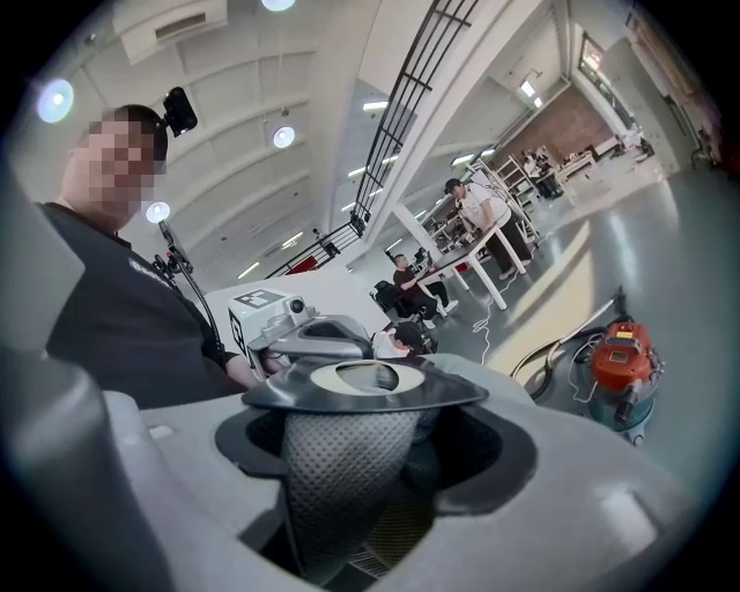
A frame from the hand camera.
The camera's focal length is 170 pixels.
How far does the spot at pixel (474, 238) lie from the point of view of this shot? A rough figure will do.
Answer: 186cm
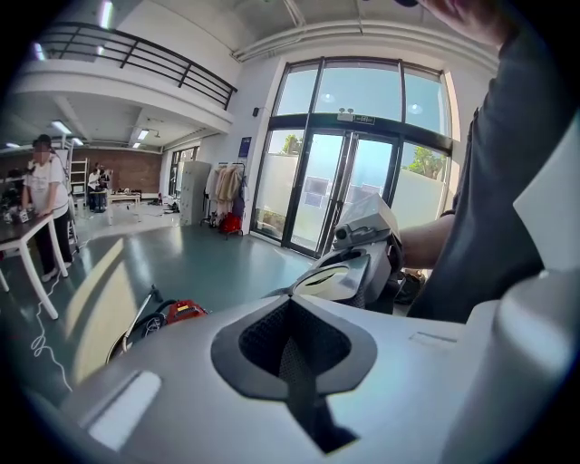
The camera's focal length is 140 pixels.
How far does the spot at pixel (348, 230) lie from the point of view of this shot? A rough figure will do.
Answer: 20cm
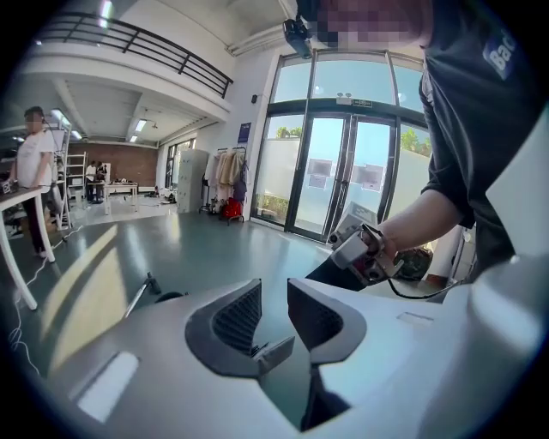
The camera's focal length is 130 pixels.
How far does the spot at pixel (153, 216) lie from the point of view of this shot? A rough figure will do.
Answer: 208cm
